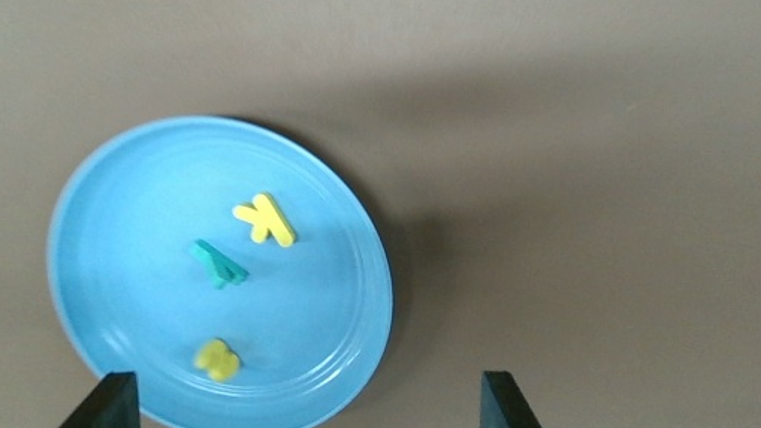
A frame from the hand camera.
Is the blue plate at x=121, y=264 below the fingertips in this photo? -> No.
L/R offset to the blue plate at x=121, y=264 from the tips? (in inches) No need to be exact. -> 5 in left.
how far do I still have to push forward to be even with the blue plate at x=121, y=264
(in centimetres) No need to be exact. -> 18 cm.
